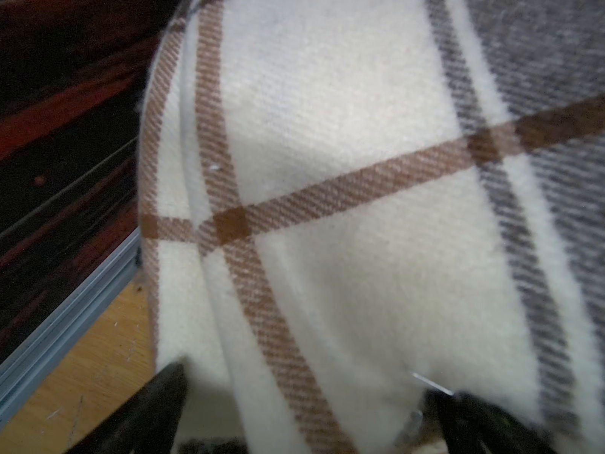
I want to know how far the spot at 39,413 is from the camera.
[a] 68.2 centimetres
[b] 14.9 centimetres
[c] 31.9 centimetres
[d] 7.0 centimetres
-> [b]
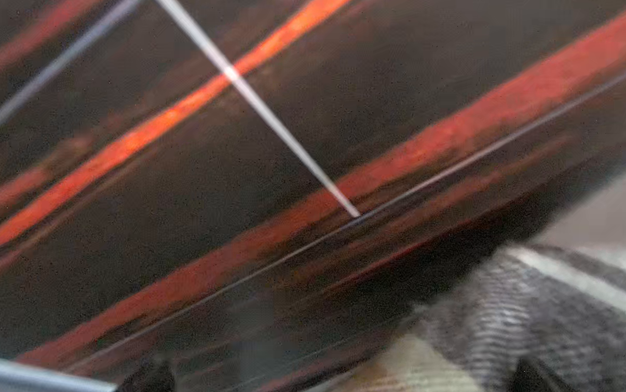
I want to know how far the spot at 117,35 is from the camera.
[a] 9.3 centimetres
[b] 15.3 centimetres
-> [a]
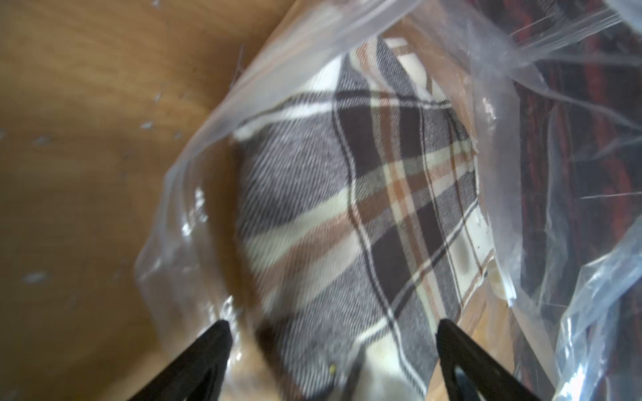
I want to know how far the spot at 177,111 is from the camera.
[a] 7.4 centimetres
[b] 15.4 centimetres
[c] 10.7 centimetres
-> [c]
